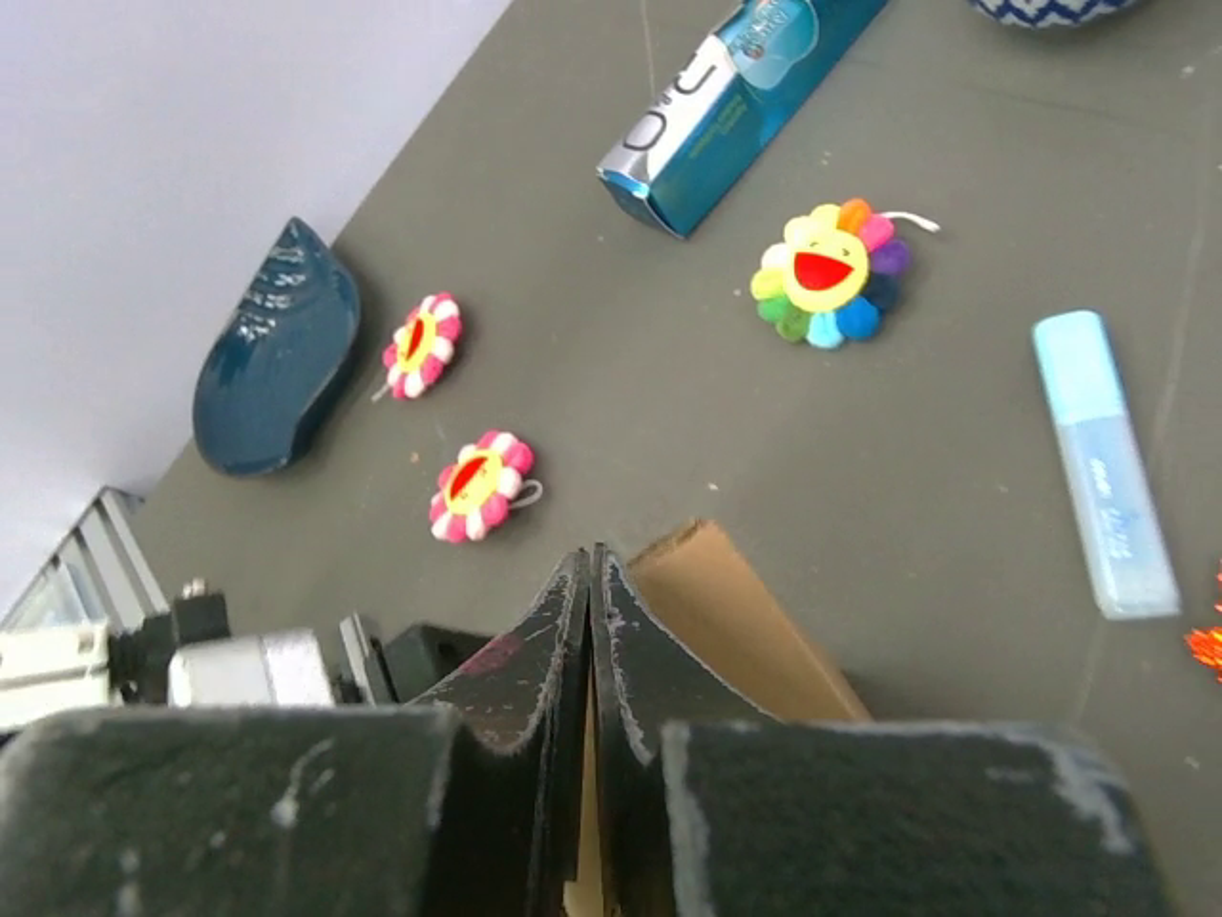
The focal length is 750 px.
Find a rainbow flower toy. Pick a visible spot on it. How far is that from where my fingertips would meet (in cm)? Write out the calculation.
Where the fingertips would meet: pixel (592, 567), depth ≈ 14.9 cm
Rainbow flower toy: pixel (825, 285), depth ≈ 34.5 cm
Ahead = object depth − fingertip depth = 34.5 − 14.9 = 19.6 cm
Right of the fingertips ≈ 10.3 cm
Down from the fingertips ≈ -10.3 cm
Distance = √(ahead² + right² + down²) = √(19.6² + 10.3² + (-10.3)²) = 24.4 cm
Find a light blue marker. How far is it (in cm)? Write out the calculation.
Position in the image: (1117, 524)
Opposite edges: (1061, 316), (1143, 618)
Span in the image = √((1143 − 1061)² + (618 − 316)²) = 313 px
Physical span ≈ 11.6 cm
Distance = focal length × physical span / span in the image = 750 × 11.6 / 313 = 27.8 cm
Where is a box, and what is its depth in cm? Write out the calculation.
Position in the image: (766, 58)
Opposite edges: (695, 53), (781, 127)
Span in the image = √((781 − 695)² + (127 − 53)²) = 113 px
Physical span ≈ 6.1 cm
Distance = focal length × physical span / span in the image = 750 × 6.1 / 113 = 40.5 cm
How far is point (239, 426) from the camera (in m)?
0.52
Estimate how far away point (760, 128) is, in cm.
40.6
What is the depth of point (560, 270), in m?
0.46
